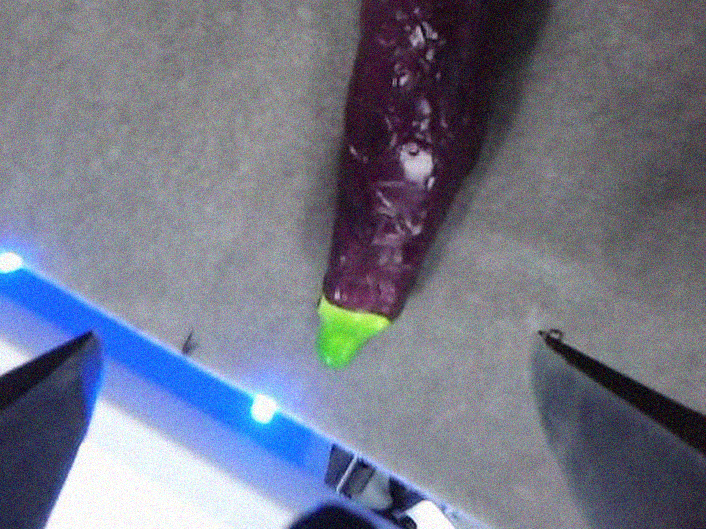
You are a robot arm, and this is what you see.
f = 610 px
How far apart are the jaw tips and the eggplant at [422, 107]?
2.3 inches
